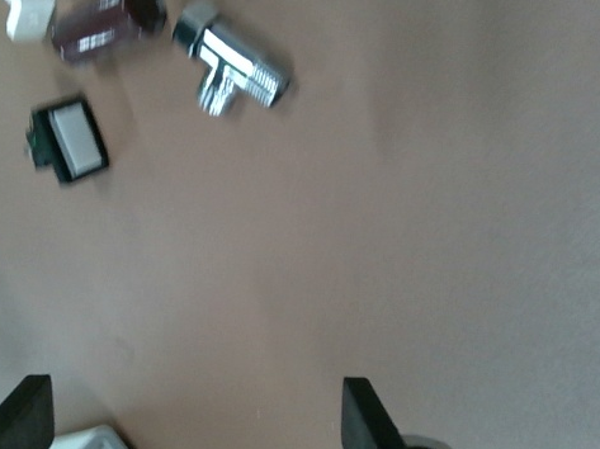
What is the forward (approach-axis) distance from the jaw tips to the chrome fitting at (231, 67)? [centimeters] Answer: 7.1
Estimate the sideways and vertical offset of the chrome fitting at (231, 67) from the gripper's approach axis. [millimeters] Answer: right by 12, up by 125
